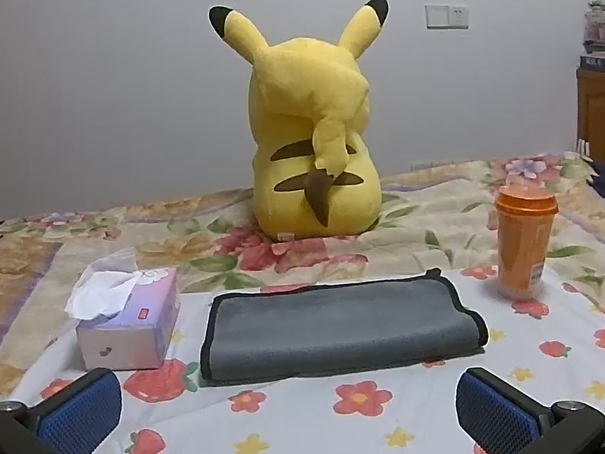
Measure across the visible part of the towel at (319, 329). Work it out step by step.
Physical size ≈ 29.9 cm
Edges: (203, 343), (474, 312)
Size in the image = √((474 − 203)² + (343 − 312)²) = 273 px
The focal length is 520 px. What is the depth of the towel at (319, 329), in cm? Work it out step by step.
Distance = focal length × physical size ÷ size in the image = 520 × 29.9 ÷ 273 = 57.0 cm
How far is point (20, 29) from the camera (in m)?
1.62
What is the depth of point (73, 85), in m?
1.73
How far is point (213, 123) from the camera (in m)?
1.83
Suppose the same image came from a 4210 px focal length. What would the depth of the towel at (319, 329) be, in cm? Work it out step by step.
Distance = focal length × physical size ÷ size in the image = 4210 × 29.9 ÷ 273 = 461.1 cm
